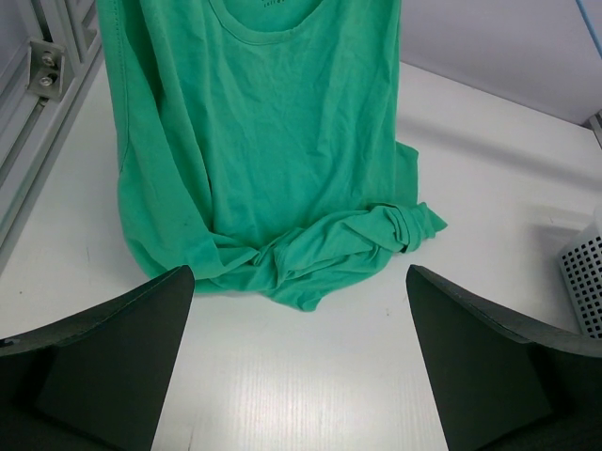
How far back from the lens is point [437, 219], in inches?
20.7in

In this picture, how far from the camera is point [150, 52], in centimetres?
20.6cm

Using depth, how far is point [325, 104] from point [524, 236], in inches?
16.9in

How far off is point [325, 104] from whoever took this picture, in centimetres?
39.6cm

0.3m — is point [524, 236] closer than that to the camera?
No

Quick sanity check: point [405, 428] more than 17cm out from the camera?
Yes

